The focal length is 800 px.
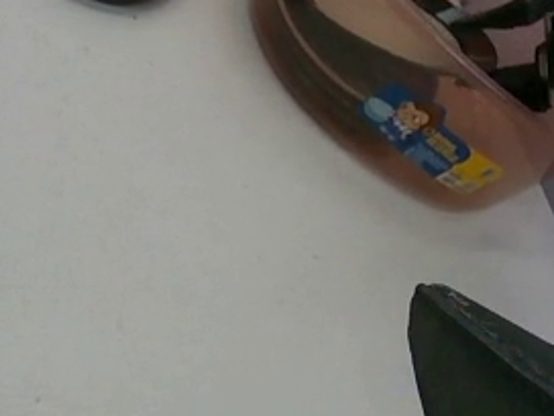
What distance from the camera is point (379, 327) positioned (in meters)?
0.651

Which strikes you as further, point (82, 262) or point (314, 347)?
point (314, 347)

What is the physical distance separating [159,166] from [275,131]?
0.138 m

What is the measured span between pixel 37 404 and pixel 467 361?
368 millimetres

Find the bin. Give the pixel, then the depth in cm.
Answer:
[328,52], 69.4 cm

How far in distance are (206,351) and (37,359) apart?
0.122 metres

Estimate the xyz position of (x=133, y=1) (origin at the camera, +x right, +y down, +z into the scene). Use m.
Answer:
(-0.121, -0.173, 0.658)

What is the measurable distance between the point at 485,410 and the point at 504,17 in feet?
2.014

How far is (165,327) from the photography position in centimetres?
52.1

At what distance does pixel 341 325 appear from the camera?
0.625 metres

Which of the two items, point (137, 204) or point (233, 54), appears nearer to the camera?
point (137, 204)

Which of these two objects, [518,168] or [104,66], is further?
[518,168]

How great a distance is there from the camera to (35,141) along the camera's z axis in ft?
1.734

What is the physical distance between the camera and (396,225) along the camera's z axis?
0.732 metres

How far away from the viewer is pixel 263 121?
2.262ft

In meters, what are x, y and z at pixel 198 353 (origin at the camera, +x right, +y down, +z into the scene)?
(-0.053, 0.097, 0.527)

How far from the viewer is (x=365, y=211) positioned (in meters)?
0.715

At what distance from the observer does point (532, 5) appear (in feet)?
2.175
